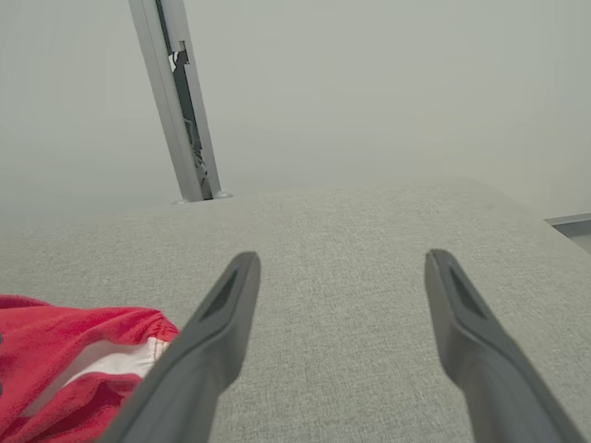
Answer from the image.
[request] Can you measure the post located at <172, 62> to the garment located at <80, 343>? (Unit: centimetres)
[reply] about 57.1 cm
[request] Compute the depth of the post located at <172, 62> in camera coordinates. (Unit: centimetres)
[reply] about 67.2 cm
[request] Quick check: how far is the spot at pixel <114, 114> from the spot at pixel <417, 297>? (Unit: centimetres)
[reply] about 59.7 cm
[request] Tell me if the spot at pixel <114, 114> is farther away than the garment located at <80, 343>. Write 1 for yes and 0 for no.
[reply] 1
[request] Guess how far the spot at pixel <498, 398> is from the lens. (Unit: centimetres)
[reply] about 6.3 cm
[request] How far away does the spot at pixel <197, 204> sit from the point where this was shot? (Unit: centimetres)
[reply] about 45.6 cm
